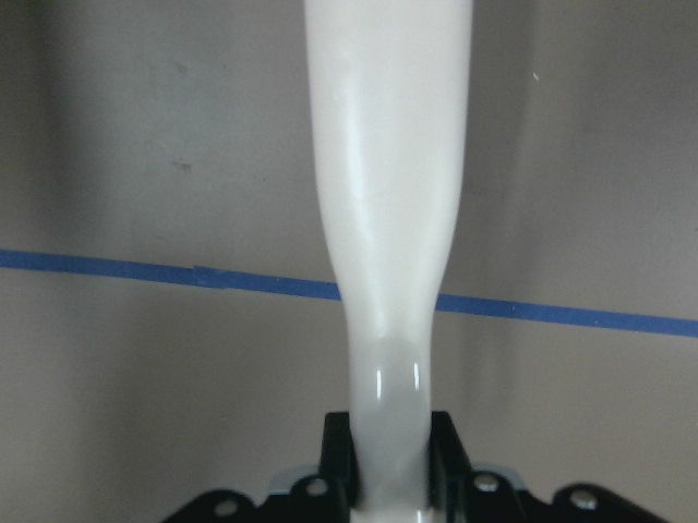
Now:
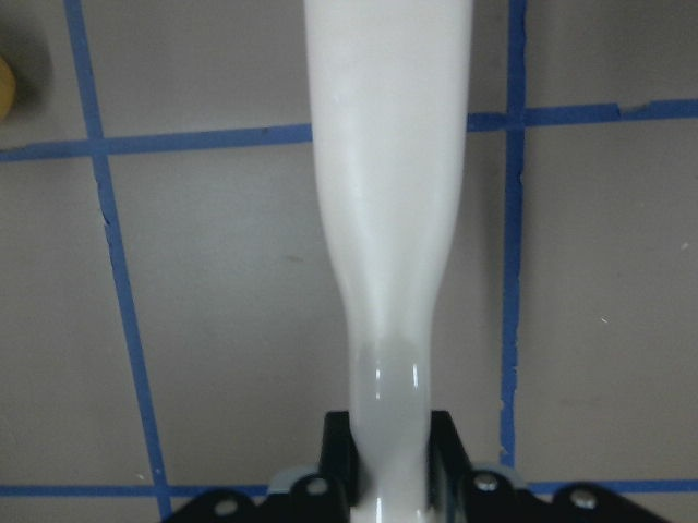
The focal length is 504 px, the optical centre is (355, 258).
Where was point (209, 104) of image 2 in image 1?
out of view
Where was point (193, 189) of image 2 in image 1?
out of view
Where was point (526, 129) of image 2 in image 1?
out of view
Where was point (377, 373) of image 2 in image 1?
moved
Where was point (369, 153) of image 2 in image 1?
moved
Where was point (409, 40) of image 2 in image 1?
moved
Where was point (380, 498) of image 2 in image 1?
moved
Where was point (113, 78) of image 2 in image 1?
out of view
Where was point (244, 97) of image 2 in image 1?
out of view
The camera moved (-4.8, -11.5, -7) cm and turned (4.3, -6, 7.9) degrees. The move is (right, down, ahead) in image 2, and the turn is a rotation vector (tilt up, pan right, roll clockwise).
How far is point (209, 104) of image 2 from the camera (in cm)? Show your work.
Match in image 1: out of view, so can't triangulate
Estimated depth ≈ 29.4 cm
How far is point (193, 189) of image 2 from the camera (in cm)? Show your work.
Match in image 1: out of view, so can't triangulate
Estimated depth ≈ 30.7 cm
